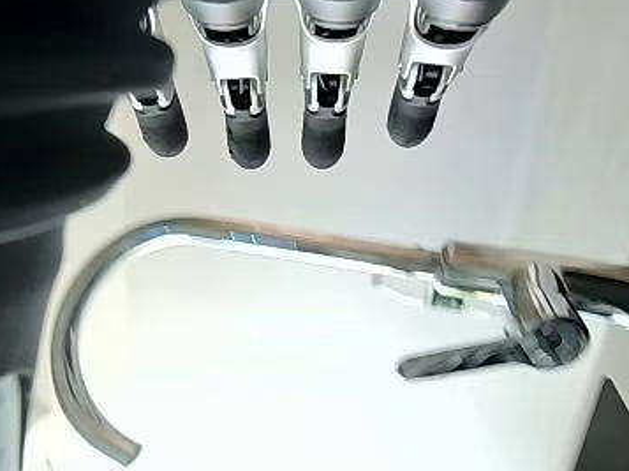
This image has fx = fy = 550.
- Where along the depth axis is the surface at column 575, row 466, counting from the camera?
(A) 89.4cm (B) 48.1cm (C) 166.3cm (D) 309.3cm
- B
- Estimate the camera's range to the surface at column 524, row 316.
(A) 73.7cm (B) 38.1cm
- B
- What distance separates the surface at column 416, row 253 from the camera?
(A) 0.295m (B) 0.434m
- B
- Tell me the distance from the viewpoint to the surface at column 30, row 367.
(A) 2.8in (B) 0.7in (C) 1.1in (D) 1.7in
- A
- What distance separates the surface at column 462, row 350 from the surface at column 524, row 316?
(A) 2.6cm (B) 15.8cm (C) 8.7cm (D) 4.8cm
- D
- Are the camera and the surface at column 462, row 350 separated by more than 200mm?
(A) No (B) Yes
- B
